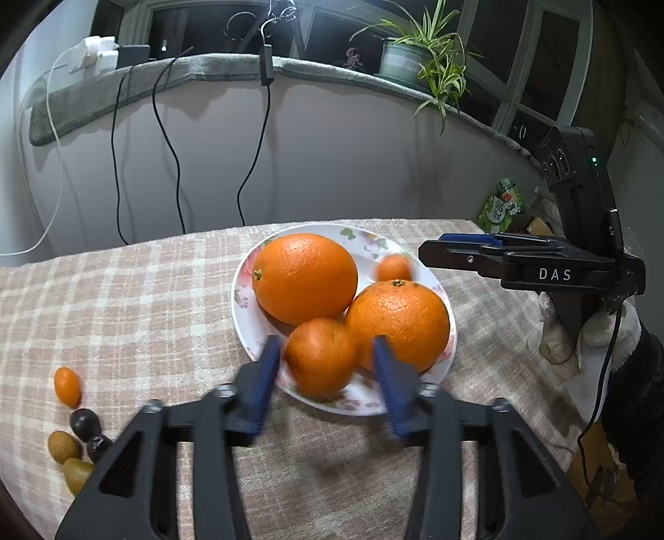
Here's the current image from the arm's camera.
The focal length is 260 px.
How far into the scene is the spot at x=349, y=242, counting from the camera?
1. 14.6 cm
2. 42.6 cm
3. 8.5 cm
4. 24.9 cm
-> 4
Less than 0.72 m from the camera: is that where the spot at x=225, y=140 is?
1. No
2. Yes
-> 2
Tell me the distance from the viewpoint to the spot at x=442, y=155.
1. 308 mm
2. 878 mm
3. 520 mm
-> 3
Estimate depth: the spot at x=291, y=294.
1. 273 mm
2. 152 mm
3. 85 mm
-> 2
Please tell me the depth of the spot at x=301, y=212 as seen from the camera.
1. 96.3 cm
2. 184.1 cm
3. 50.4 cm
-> 3
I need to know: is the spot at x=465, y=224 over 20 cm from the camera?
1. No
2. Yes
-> 2
